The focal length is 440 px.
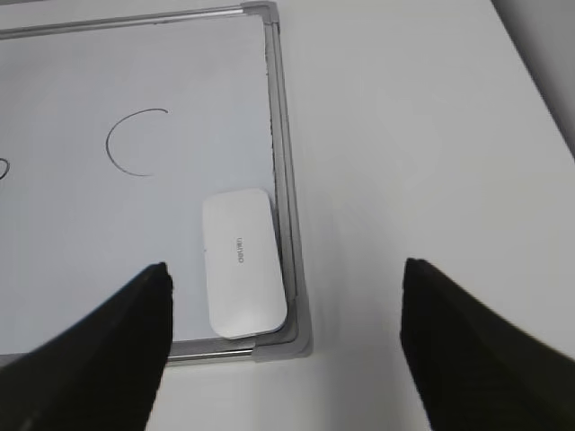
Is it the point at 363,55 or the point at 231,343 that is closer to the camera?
the point at 231,343

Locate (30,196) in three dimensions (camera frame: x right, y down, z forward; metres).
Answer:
(-0.247, -0.003, 0.423)

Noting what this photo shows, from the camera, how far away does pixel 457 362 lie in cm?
8.6

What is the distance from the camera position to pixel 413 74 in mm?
487

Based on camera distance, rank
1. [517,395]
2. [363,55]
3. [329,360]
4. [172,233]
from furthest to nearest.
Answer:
1. [363,55]
2. [172,233]
3. [329,360]
4. [517,395]

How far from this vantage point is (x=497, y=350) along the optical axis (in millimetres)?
76

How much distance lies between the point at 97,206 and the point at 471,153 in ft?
1.153

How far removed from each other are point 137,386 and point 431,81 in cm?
45.7

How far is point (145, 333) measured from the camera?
0.327 feet

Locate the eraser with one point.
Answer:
[241,262]

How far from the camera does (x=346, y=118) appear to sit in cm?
45.6

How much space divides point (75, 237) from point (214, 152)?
0.481 ft

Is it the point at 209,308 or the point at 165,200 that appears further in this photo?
the point at 165,200

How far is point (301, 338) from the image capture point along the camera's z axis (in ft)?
1.035

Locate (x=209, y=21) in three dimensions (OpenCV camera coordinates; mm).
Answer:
(-102, -226, 566)

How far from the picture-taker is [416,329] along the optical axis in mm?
107

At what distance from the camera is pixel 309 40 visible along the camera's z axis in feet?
1.755

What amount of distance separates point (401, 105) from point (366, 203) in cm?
13.1
